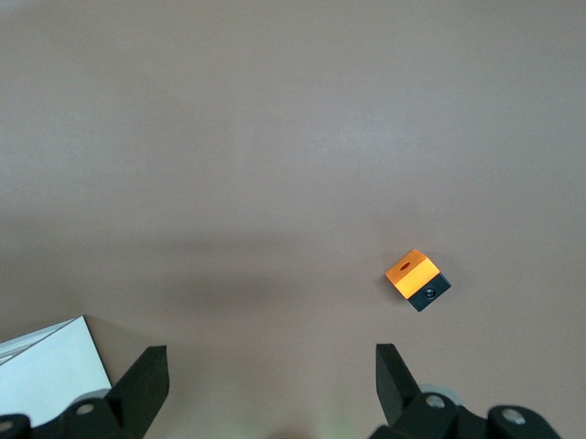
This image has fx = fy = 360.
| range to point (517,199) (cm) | 63.0 |
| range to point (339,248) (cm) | 65.2 |
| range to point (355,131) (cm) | 62.5 |
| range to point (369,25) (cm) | 60.2 |
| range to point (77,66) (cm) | 62.8 |
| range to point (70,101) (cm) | 63.6 |
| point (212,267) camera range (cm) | 66.5 |
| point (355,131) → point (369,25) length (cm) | 18.0 |
